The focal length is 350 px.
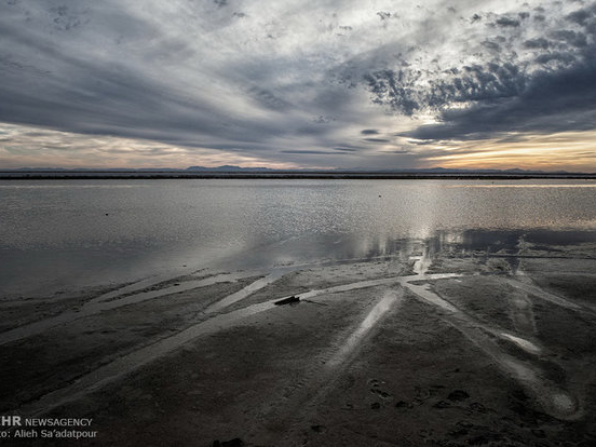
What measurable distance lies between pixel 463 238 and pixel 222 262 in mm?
13079

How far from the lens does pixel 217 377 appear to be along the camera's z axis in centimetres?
593

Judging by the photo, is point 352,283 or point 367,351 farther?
point 352,283

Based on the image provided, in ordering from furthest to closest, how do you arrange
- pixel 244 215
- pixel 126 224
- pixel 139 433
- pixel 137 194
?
pixel 137 194 > pixel 244 215 > pixel 126 224 > pixel 139 433

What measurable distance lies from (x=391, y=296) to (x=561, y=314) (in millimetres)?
4097

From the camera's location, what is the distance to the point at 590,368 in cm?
605

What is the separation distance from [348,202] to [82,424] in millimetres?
38153

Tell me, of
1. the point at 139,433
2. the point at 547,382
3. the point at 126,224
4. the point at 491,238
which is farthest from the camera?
the point at 126,224

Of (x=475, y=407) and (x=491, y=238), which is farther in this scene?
(x=491, y=238)

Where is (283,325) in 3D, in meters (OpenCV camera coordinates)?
(-0.33, 2.32, 8.06)

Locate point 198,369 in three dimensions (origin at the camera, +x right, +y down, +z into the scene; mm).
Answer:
(-1723, 2529, 6152)

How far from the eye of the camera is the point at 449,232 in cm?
2081

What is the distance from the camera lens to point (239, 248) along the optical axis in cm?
1681

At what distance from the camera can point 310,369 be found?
6.13 meters

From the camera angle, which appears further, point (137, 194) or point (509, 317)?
point (137, 194)

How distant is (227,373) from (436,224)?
2118 centimetres

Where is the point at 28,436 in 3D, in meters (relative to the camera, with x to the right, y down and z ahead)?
(-3.43, 2.72, 4.59)

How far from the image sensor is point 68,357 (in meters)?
6.56

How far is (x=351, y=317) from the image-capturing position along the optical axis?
8.50 m

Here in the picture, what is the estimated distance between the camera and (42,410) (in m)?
5.05

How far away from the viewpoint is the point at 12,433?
4.63 m

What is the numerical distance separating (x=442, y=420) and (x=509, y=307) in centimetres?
565

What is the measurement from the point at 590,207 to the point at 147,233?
1545 inches
